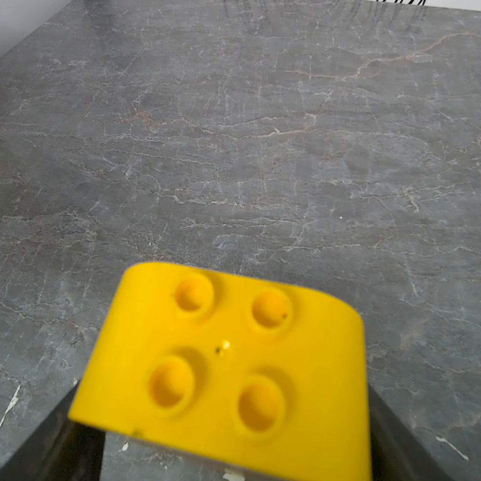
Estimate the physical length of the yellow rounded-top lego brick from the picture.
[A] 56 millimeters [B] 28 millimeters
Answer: [A]
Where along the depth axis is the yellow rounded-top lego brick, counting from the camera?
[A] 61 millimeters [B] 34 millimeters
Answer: [A]
